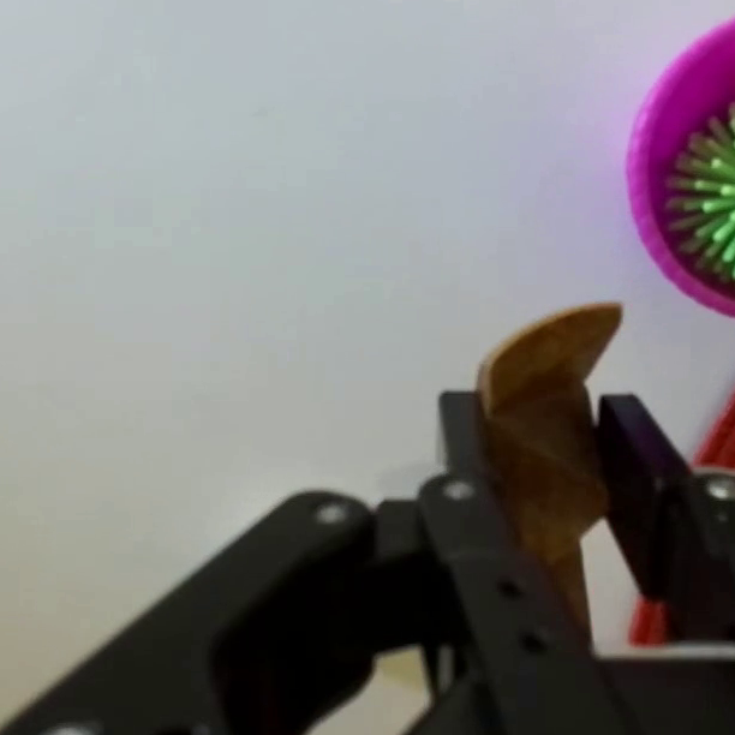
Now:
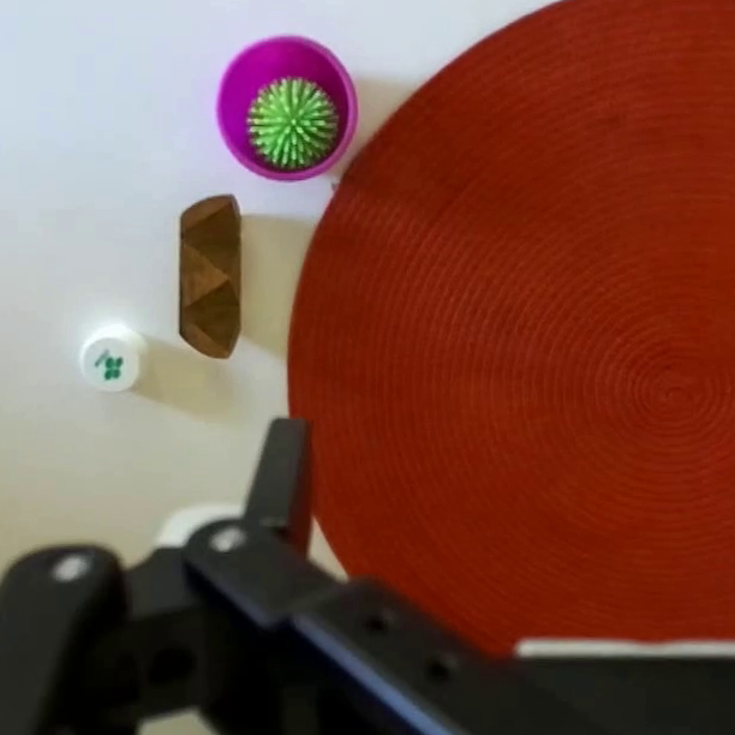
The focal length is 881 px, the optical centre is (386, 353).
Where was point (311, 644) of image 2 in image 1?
on the gripper
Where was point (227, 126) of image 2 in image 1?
[652, 194]
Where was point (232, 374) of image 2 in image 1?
hidden
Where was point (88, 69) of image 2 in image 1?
[316, 38]
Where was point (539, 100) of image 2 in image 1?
out of view
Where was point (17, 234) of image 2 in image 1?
[136, 352]
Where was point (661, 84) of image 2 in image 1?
out of view
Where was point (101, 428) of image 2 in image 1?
hidden
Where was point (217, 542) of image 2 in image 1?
on the gripper
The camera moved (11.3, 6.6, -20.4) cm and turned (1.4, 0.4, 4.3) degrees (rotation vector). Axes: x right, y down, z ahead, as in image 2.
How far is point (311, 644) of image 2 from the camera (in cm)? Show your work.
In image 1: it moves with the camera, so can't triangulate
Depth ≈ 8.9 cm
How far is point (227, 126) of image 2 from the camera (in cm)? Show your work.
In image 1: (652, 194)
Lens distortion: small
Without the rotation = (652, 194) rotated by (-1.4, -0.4, -4.3) degrees = (632, 197)
Shift in x = 632 − 227 = 405 px
Pixels from centre = 632 − 386 = 246 px
Depth = (focal length × move right − pixels from centre × move ahead) / shift = (881 × 11.3 − 246 × (-20.4)) / 405 = (9955.3 − (-5018.4)) / 405 = 14973.7 / 405 = 37.0 cm
